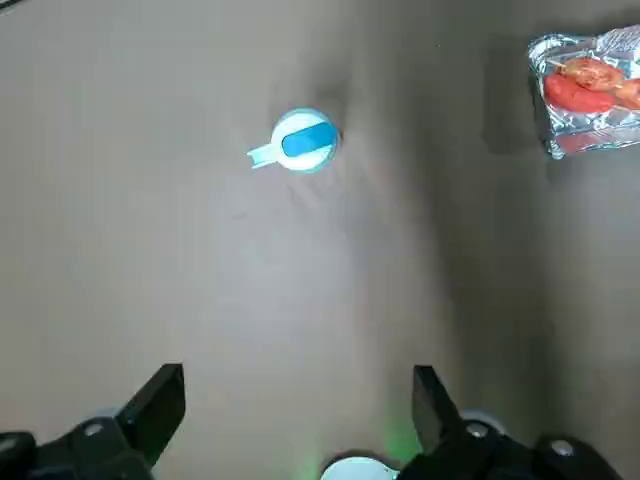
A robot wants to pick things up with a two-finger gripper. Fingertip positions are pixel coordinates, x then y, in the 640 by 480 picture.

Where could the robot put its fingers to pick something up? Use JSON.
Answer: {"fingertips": [[296, 98], [313, 178]]}

